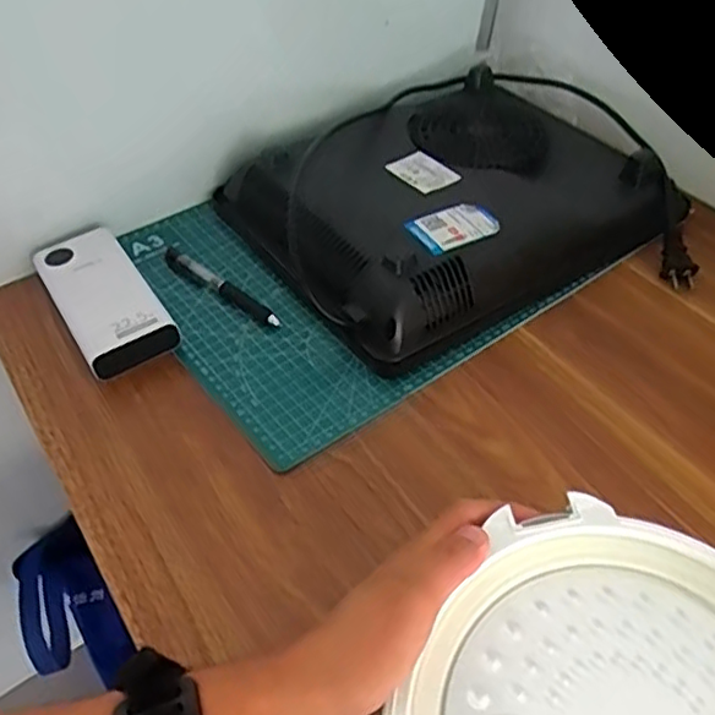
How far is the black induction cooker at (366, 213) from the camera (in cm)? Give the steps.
Edges: (286, 284), (626, 121)
True size across the view ≈ 33.1 cm
Apparent size = √((626 − 286)² + (284 − 121)²) = 377 px
Focal length ≈ 720 px
Depth = focal length × true size ÷ apparent size = 720 × 33.1 ÷ 377 = 63.2 cm
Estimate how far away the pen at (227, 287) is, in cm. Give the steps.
Edges: (165, 253), (281, 324)
True size across the view ≈ 11.0 cm
Apparent size = √((281 − 165)² + (324 − 253)²) = 136 px
Depth = focal length × true size ÷ apparent size = 720 × 11.0 ÷ 136 = 58.2 cm
